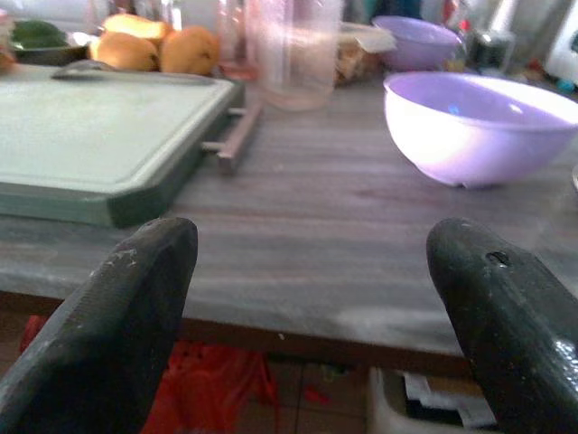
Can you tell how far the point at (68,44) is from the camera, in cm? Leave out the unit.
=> 54.1
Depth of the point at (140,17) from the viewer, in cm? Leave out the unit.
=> 57.2
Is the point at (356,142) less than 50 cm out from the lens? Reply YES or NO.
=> YES
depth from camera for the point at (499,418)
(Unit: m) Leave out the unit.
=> 0.068
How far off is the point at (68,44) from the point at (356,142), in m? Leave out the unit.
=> 0.476
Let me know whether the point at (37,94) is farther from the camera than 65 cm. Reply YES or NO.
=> NO
